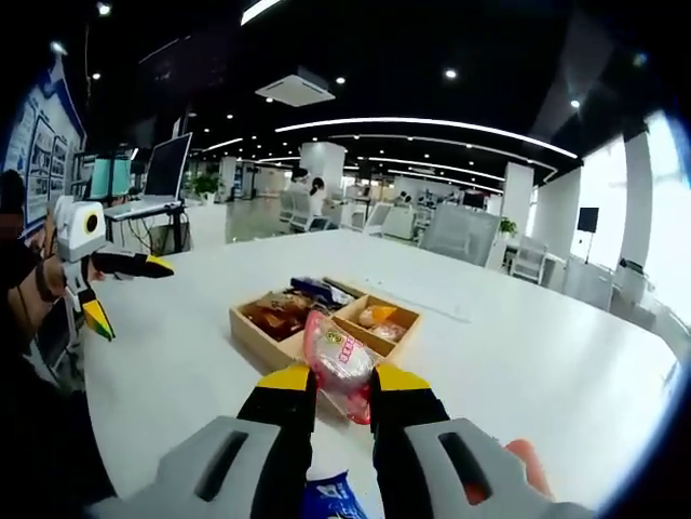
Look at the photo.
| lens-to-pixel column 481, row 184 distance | 473 centimeters |
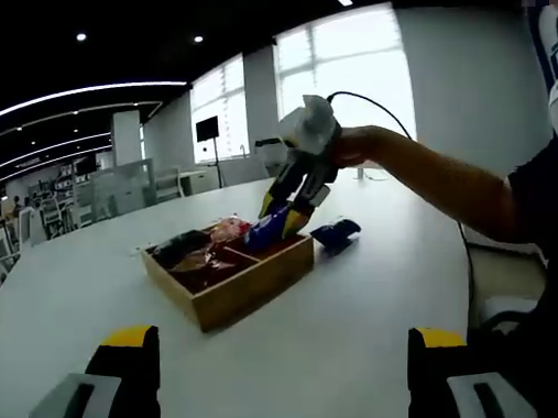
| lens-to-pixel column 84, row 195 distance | 206 centimeters |
